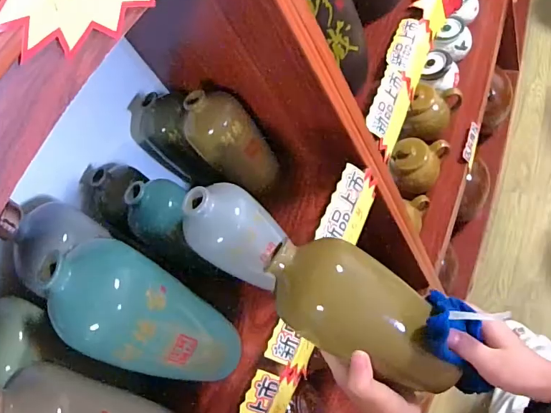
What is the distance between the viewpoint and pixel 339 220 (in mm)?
571

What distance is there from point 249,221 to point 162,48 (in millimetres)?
293

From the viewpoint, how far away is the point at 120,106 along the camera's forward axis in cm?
62.0

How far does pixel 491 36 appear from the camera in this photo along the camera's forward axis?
1.301m

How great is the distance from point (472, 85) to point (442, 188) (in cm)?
39.0

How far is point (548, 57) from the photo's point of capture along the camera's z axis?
5.863ft

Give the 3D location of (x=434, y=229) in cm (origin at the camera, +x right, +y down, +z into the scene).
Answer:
(39.3, 6.4, 105.1)

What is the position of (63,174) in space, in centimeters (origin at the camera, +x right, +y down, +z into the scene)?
(-30.5, -3.6, 57.9)

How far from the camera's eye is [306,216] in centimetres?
62.3

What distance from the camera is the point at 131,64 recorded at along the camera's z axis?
613 mm

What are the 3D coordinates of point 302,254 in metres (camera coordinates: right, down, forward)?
(0.020, 0.037, 0.340)

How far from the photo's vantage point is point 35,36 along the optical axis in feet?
0.729

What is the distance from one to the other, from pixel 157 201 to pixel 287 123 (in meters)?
0.204

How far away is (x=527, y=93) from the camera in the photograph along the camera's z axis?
1.725 meters

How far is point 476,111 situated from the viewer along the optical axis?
3.783 ft
